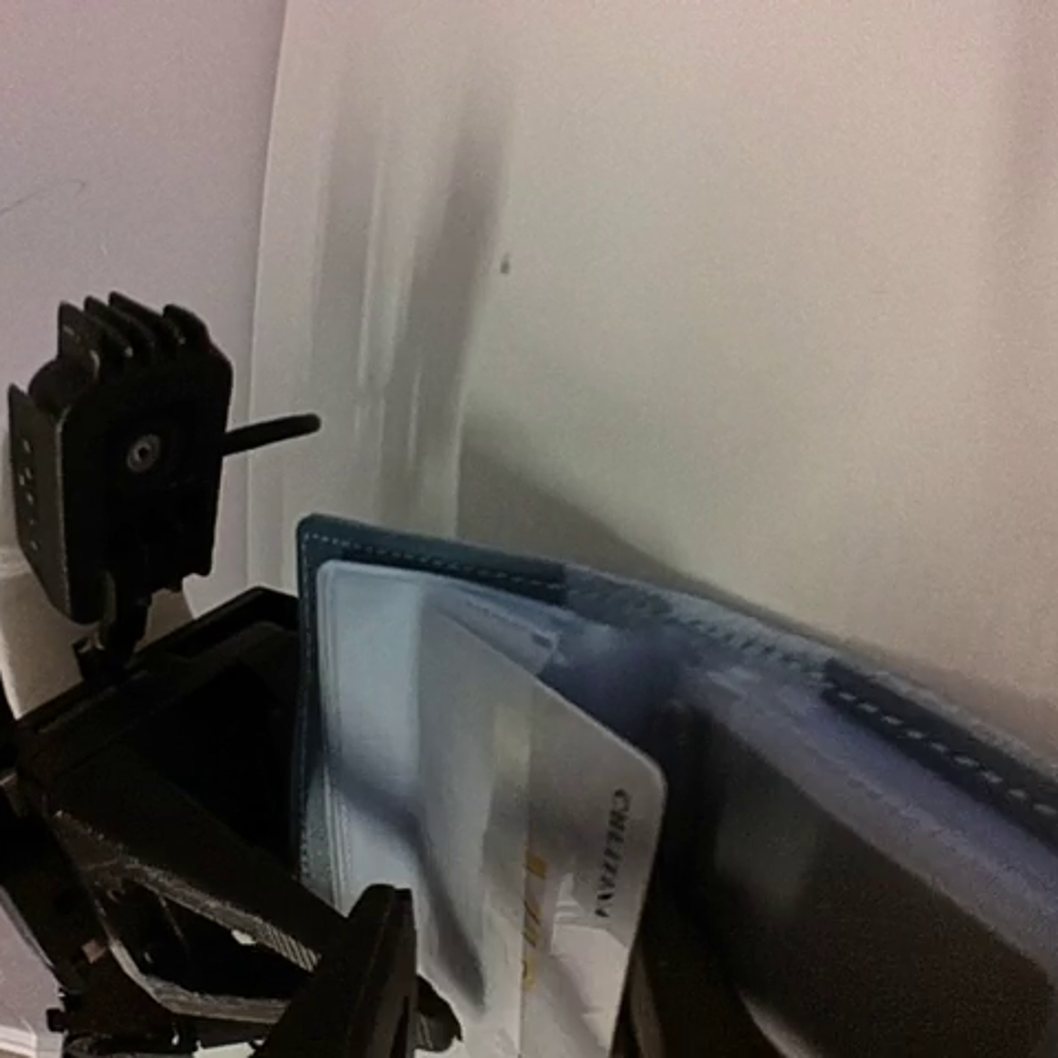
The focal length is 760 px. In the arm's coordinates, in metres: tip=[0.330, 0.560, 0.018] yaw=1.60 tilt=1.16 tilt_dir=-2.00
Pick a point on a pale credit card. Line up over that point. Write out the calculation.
Pale credit card: at (563, 838)
Spot straight below the gripper: (630, 877)
Error right in the picture ≈ 0.011 m, ignoring height (the point only appears left of the landing spot because of the viewpoint)
Error up in the picture ≈ 0.017 m
Picture right, in the arm's axes = (cos(yaw), sin(yaw)) = (cos(1.60), sin(1.60)) = (-0.029, 1.000)
Picture up, in the arm's axes = (-sin(yaw), cos(yaw)) = (-1.000, -0.029)
Move = error right · picture right + error up · picture up = 0.011 · (-0.029, 1.000) + 0.017 · (-1.000, -0.029) = (-0.017, 0.011) m
Target = tip + move = (0.330, 0.560) + (-0.017, 0.011) = (0.313, 0.571) m
Distance to move = √((-0.017)² + 0.011²) = 0.02025 m
Already lined up (within 0.02 m)? 0.02025 ≥ 0.02, so no
